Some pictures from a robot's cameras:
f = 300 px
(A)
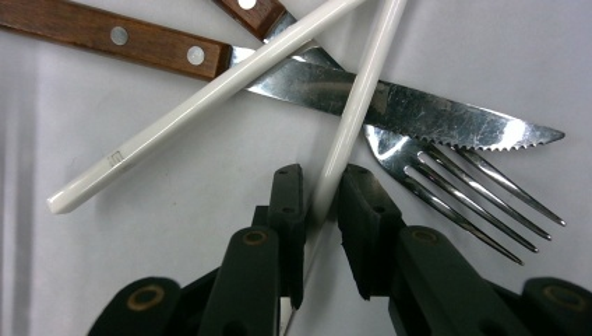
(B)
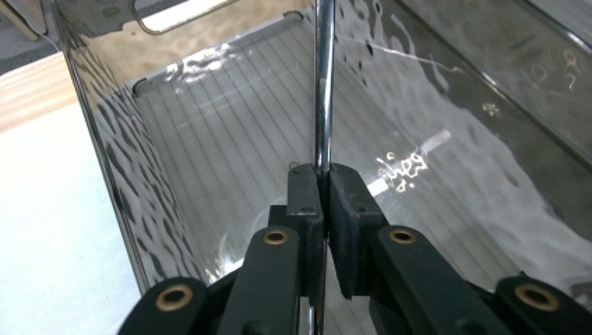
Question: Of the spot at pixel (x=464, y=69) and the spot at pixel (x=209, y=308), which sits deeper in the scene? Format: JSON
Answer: {"result": "spot at pixel (x=464, y=69)"}

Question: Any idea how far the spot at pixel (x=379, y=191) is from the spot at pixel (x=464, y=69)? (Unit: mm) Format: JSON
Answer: {"result_mm": 80}

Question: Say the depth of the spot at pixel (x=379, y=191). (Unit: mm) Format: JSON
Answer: {"result_mm": 181}

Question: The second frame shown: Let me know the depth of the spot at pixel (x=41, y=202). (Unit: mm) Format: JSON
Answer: {"result_mm": 195}

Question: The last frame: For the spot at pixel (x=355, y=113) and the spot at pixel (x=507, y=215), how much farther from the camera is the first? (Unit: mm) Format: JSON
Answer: {"result_mm": 56}

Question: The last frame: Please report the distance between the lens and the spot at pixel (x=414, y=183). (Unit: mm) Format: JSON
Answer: {"result_mm": 182}

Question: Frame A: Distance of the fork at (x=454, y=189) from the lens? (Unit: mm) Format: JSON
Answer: {"result_mm": 99}

